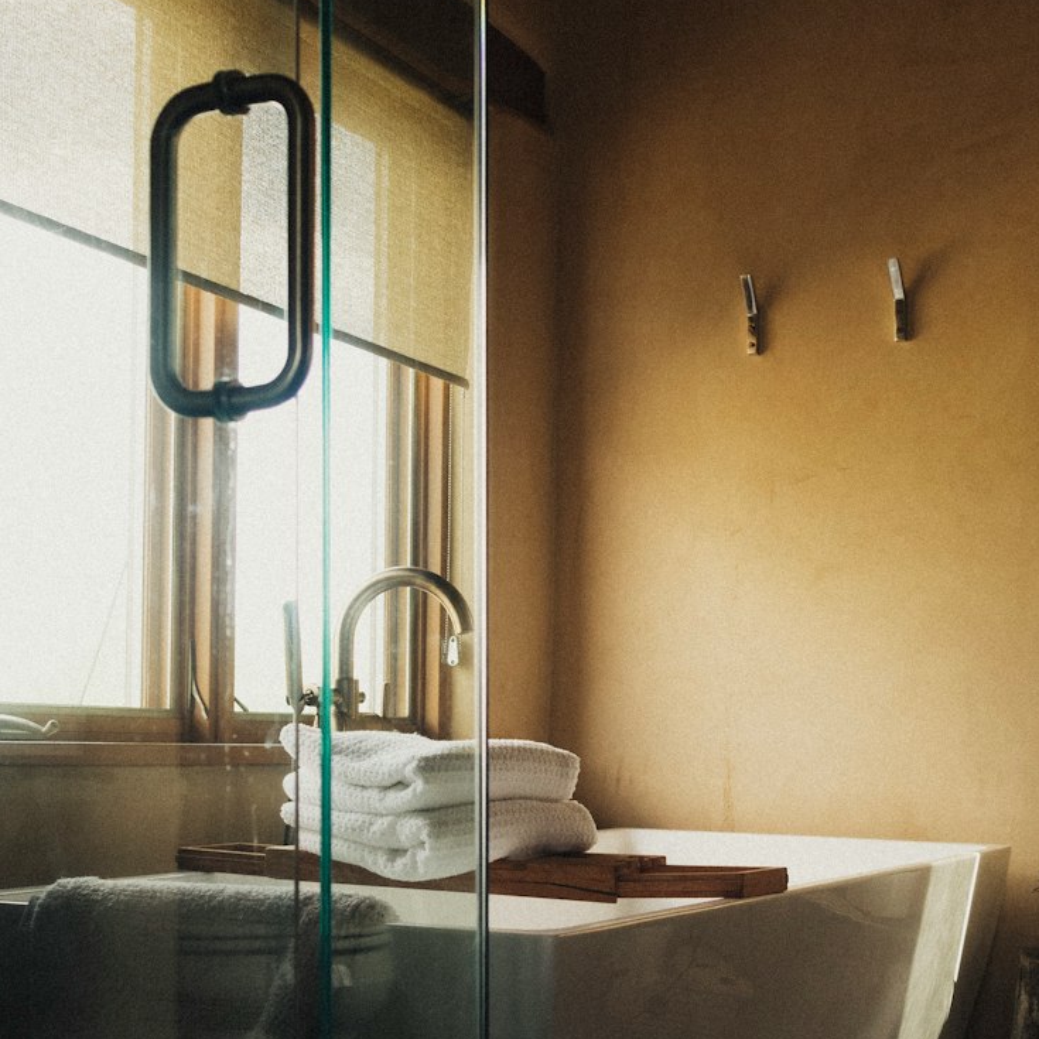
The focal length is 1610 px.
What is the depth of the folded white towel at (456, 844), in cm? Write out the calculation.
Endpoints: (298, 840), (597, 836)
Real size ≈ 22.8 cm
Size in the image = √((597 − 298)² + (840 − 836)²) = 299 px
Distance from the camera = focal length × real size / size in the image = 1610 × 22.8 / 299 = 122.8 cm
